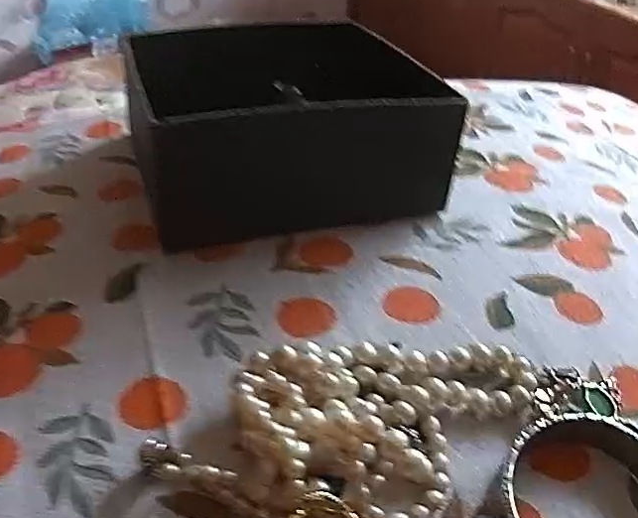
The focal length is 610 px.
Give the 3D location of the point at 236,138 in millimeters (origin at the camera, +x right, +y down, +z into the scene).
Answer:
(-29, -44, 215)

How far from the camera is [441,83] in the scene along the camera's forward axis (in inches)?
10.09

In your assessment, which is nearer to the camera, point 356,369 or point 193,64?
point 356,369

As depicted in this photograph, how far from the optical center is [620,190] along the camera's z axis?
0.32 meters

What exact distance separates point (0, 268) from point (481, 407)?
190mm

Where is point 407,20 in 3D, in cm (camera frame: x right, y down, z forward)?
(29.9, -84.1, 200.3)

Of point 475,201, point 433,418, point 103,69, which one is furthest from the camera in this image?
point 103,69

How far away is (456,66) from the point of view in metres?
1.85

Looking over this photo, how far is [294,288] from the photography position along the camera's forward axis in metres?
0.22

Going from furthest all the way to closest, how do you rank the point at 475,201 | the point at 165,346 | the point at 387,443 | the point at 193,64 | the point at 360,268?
the point at 193,64
the point at 475,201
the point at 360,268
the point at 165,346
the point at 387,443

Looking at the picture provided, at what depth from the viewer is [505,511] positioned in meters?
0.15

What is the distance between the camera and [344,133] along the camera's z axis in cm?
23.0

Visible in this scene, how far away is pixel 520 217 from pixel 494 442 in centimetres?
13.9

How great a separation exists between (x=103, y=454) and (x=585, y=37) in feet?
5.17

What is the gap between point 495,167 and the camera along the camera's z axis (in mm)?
324

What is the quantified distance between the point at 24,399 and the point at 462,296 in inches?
6.29

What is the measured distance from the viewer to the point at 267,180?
0.755ft

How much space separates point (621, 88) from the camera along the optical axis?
1337mm

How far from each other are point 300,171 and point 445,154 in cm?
6.4

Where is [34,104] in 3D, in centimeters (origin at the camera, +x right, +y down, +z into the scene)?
(-58.1, -34.2, 114.9)

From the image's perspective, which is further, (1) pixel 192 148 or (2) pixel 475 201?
(2) pixel 475 201

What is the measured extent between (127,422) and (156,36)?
8.29 inches

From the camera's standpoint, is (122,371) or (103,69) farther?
(103,69)
